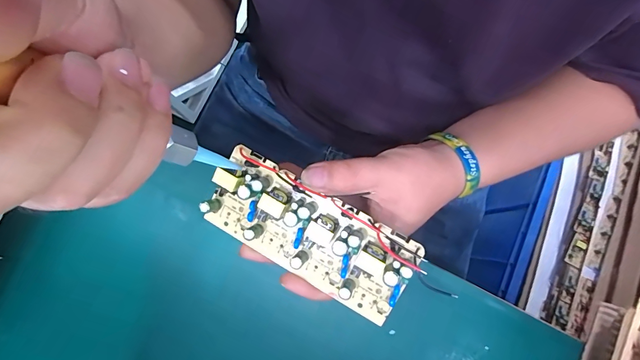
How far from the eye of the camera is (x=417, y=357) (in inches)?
11.92

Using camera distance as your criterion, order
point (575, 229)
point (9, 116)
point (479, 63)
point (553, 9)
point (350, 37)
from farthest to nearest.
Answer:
point (575, 229) > point (350, 37) > point (479, 63) > point (553, 9) > point (9, 116)

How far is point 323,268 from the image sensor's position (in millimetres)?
230

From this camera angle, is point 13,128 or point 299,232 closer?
point 13,128

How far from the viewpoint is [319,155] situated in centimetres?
46.3

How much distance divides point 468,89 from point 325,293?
0.655ft

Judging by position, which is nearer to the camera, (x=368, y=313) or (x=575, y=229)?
(x=368, y=313)

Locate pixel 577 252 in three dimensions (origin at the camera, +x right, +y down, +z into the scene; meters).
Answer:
(0.466, 0.130, 0.641)

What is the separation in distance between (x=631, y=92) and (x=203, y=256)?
38.1 centimetres

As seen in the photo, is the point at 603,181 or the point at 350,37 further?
the point at 603,181

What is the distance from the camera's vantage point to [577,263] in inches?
25.00

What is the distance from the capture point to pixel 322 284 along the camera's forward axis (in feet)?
0.756

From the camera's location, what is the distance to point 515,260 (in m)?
0.734

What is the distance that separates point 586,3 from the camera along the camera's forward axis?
0.204 m

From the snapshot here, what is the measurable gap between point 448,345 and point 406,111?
209 mm

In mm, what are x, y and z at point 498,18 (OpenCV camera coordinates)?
(112, -101, 222)

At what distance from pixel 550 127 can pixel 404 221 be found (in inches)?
6.23

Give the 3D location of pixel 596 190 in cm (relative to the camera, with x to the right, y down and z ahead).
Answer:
(51.7, 2.0, 66.3)

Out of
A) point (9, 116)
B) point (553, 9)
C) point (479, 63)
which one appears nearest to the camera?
point (9, 116)

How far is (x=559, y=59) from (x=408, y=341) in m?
0.247

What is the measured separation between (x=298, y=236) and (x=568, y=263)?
0.640 metres

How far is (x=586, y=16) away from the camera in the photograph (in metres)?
0.210

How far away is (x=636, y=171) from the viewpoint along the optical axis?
0.621m
